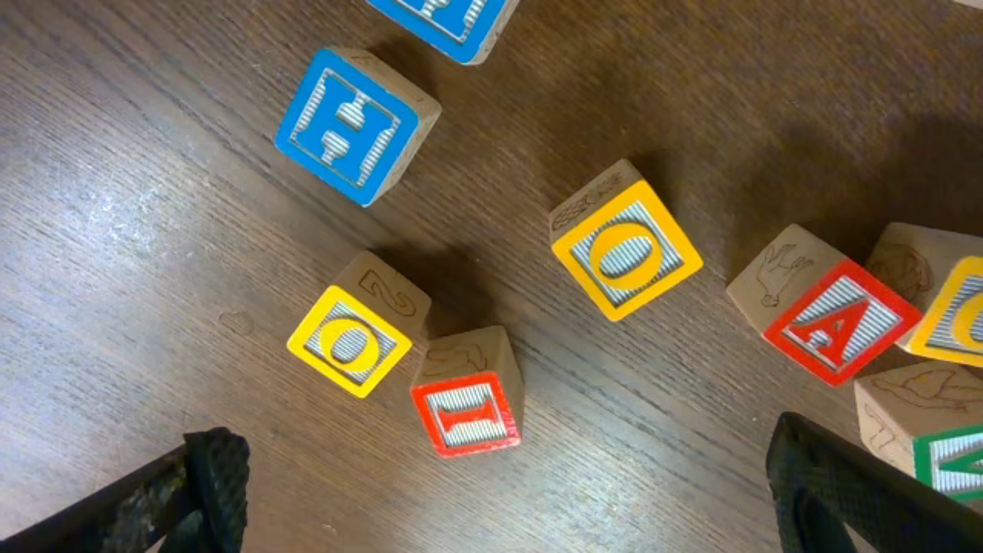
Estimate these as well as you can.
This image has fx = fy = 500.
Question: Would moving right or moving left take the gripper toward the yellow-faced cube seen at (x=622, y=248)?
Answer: right

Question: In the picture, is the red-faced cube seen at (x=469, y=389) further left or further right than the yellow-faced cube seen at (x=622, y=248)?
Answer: left

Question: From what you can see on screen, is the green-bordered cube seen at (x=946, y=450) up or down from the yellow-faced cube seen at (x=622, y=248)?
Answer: down

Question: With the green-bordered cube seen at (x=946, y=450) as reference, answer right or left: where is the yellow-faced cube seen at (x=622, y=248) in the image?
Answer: left

